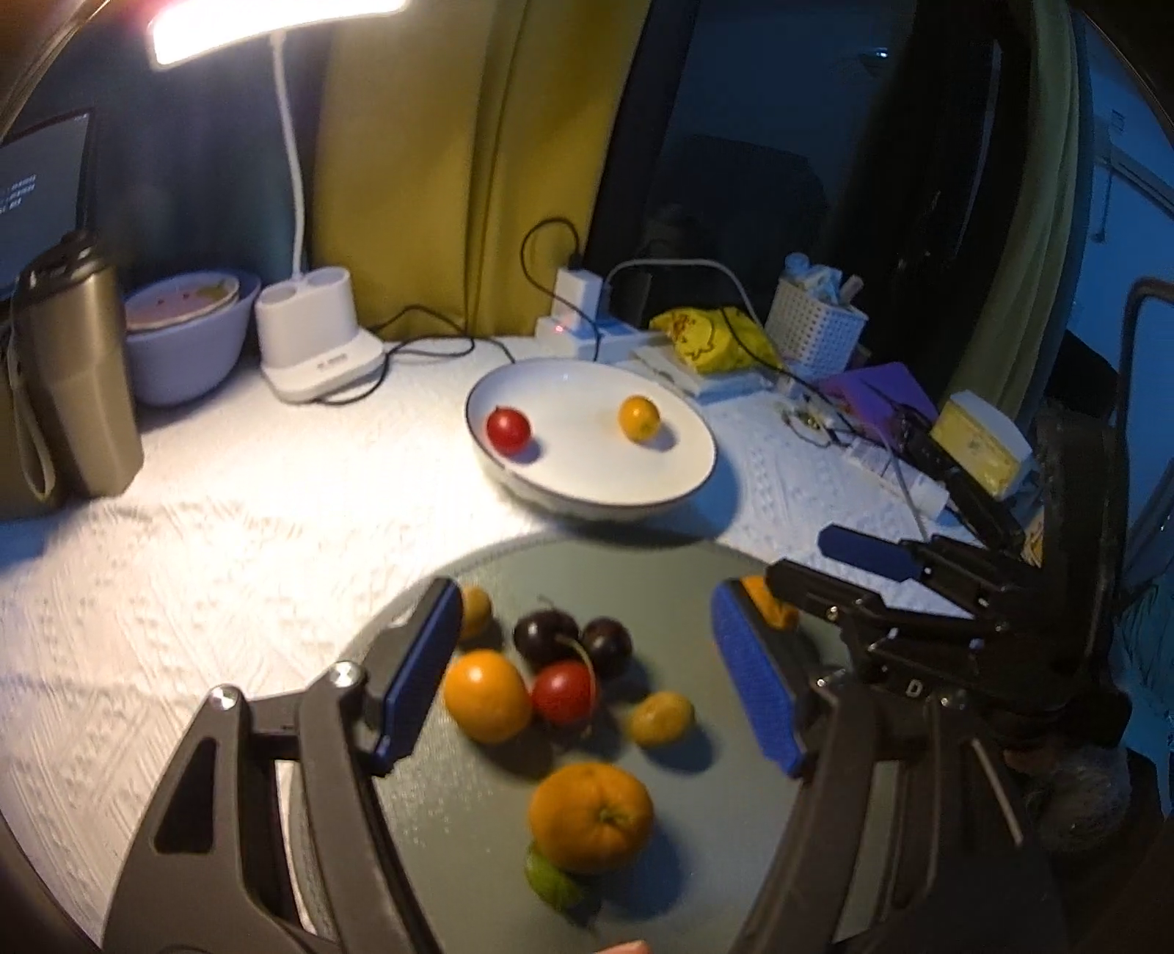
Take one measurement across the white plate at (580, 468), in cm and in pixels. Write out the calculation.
True span ≈ 17.0 cm
Opposite edges: (466, 413), (714, 469)
Apparent span = sqrt((714 - 466)^2 + (469 - 413)^2) = 254 px
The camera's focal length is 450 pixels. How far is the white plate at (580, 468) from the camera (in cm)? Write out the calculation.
Depth = focal length * true span / apparent span = 450 * 17.0 / 254 = 30.1 cm
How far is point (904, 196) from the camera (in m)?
0.71
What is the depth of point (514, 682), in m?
0.15
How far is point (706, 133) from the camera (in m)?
0.44
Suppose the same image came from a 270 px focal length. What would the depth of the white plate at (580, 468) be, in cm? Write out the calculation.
Depth = focal length * true span / apparent span = 270 * 17.0 / 254 = 18.1 cm
